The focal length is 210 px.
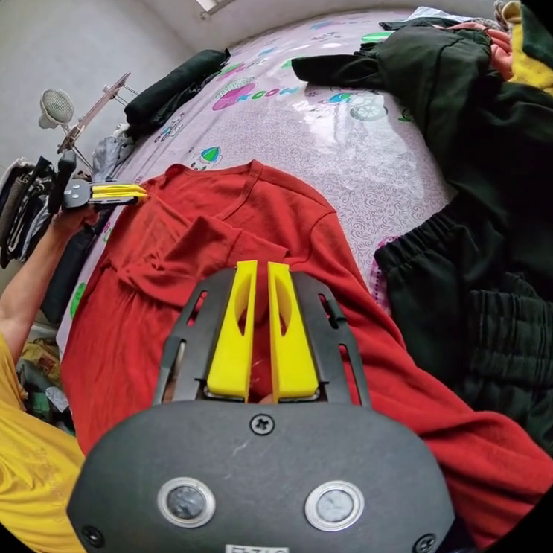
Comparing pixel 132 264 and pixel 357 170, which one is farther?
pixel 132 264

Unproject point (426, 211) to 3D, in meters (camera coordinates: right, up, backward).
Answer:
(0.162, 0.066, -0.186)

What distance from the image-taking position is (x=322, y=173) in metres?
0.258

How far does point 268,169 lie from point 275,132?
0.123m

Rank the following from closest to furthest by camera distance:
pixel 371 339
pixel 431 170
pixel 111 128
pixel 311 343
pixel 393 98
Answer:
pixel 311 343
pixel 371 339
pixel 431 170
pixel 393 98
pixel 111 128

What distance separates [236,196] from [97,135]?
6.711 ft

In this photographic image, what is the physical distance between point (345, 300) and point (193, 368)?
14.6 centimetres

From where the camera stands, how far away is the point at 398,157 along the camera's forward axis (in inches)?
8.56

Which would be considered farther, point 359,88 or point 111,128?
point 111,128

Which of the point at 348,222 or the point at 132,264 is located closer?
the point at 348,222

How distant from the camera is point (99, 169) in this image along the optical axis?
2.969 ft

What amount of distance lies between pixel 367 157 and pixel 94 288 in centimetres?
68.0

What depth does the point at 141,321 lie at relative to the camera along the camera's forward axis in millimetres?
297

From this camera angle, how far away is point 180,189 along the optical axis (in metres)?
0.392

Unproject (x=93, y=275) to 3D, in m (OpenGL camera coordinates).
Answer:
(-0.519, -0.006, -0.452)

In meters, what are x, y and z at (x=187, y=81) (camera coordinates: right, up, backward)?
(-0.445, 1.015, -0.727)

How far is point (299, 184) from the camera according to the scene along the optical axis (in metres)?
0.252

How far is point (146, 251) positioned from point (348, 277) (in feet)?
1.179

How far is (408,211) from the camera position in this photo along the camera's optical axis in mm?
196

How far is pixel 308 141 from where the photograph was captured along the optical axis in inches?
11.45

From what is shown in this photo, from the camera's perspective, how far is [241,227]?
0.264 metres

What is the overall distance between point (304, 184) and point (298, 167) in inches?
2.05

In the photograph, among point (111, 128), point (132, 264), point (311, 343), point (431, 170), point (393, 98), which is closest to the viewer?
point (311, 343)
